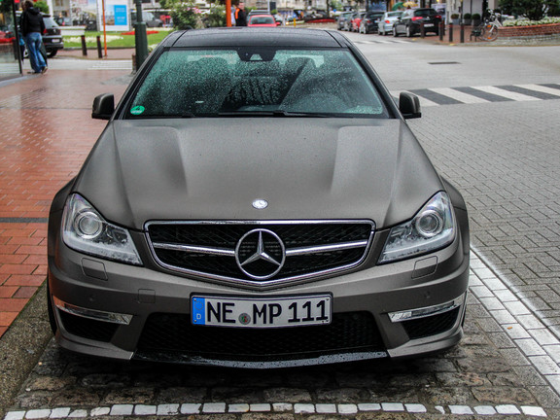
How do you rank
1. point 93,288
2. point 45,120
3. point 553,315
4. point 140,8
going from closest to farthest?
point 93,288, point 553,315, point 45,120, point 140,8

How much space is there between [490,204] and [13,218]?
4033 millimetres

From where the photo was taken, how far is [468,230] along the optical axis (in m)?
3.60

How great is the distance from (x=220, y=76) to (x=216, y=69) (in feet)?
0.24

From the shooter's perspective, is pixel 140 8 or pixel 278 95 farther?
pixel 140 8

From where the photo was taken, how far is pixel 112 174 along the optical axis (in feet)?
11.2

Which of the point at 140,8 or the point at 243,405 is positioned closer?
the point at 243,405

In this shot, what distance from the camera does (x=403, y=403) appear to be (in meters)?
3.20

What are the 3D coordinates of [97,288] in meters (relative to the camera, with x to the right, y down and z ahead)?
(-0.74, 0.32, 3.07)

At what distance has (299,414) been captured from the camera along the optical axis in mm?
3099

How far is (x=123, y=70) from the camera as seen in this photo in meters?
22.2

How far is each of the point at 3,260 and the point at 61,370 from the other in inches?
70.9

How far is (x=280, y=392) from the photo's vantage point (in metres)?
3.30

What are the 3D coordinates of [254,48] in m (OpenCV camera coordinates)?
(-0.16, -1.02, 4.73)

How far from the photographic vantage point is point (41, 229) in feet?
18.6

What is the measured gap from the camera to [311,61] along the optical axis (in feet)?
15.4

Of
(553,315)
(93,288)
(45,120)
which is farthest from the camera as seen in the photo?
(45,120)

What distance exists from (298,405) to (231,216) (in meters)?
0.85

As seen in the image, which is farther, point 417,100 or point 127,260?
point 417,100

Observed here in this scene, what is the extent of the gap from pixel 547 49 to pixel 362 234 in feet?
85.6

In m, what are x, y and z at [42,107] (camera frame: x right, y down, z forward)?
(-4.17, -1.80, 13.17)

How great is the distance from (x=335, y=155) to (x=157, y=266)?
105 centimetres

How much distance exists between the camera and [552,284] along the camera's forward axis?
470cm
